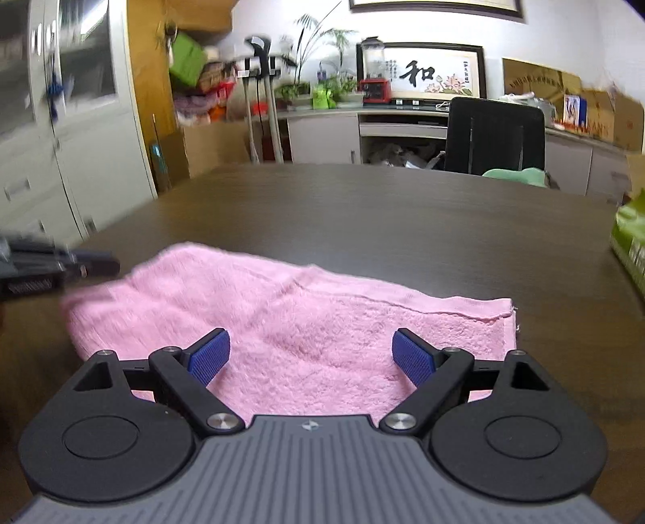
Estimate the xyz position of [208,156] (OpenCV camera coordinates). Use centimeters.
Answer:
(-60.0, -60.2, 154.0)

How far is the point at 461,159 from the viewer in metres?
1.11

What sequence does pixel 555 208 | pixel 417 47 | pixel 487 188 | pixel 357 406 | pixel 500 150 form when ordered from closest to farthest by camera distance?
pixel 357 406, pixel 555 208, pixel 487 188, pixel 500 150, pixel 417 47

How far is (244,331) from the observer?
0.18m

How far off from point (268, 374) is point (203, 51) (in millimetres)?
2396

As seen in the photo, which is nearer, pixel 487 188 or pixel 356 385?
pixel 356 385

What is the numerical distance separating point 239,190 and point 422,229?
0.32 m

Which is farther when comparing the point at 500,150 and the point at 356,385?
the point at 500,150

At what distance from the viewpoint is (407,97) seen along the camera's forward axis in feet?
5.48

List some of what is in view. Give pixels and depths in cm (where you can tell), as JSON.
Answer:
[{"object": "black office chair", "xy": [496, 137], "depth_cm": 100.9}, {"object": "green cloth", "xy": [516, 177]}]

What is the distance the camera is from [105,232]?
0.41 m

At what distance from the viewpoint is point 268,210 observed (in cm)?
39.4

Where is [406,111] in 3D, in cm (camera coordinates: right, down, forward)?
(45.5, -74.9, 130.0)

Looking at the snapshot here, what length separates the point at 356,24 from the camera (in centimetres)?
155.2

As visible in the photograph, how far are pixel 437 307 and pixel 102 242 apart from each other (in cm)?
46.4

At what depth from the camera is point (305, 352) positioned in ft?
0.54

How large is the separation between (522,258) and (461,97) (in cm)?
113.2

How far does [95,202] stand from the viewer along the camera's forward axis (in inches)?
37.45
